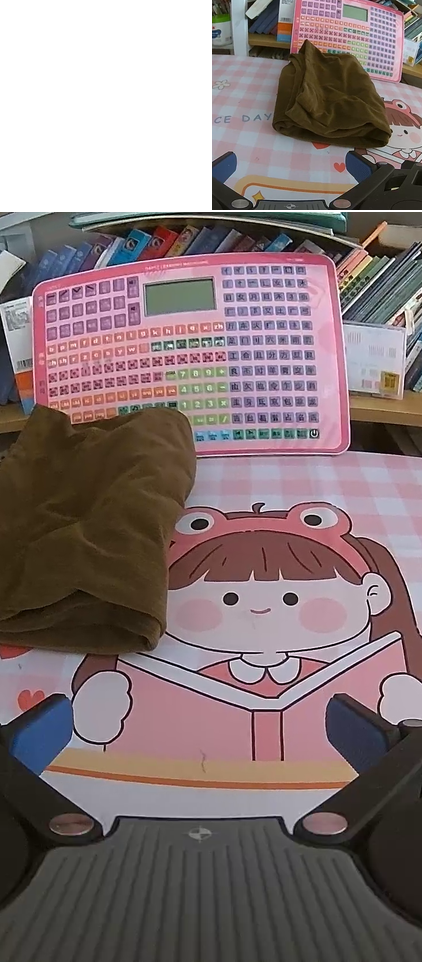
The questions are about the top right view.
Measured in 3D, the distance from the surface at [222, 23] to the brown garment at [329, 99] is 0.433 meters.
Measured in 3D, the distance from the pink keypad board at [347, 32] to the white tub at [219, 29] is 0.382 meters.
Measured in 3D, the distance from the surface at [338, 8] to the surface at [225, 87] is 0.331 meters.
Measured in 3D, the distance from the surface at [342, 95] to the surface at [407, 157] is 0.150 meters.
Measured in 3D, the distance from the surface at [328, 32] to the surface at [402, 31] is 0.222 meters.
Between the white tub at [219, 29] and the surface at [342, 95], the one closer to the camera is the surface at [342, 95].
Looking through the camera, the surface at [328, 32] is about 0.404 meters away.
